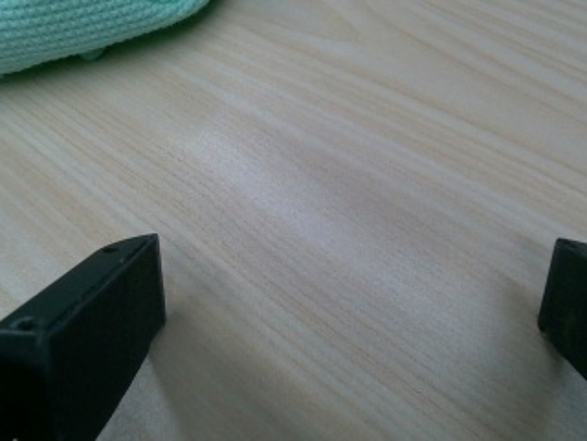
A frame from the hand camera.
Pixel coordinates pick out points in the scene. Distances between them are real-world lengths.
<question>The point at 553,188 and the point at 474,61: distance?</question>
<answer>Looks like 5.4 cm.</answer>
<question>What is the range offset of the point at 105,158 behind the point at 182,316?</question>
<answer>2.3 cm behind.</answer>
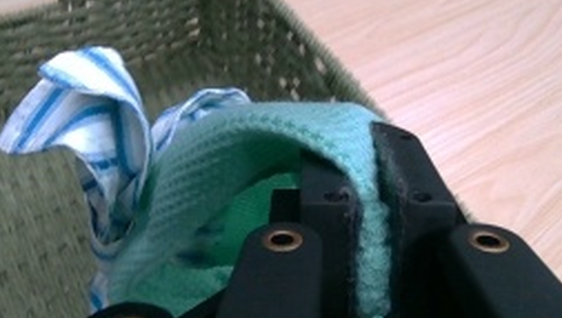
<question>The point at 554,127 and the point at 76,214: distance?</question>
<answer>Looks like 36.0 cm.</answer>
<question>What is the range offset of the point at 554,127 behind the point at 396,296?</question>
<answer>29.8 cm behind.</answer>
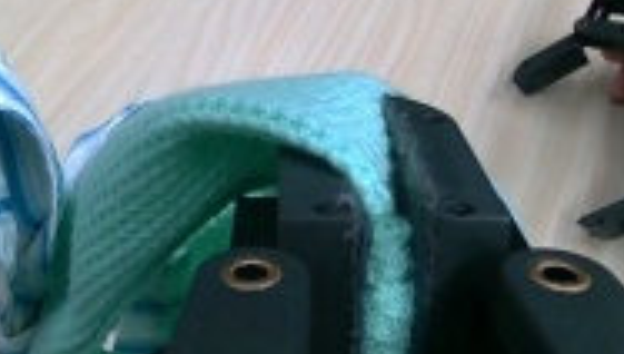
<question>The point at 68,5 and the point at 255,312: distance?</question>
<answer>Looks like 39.9 cm.</answer>
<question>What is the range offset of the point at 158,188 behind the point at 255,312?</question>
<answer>5.5 cm behind.</answer>
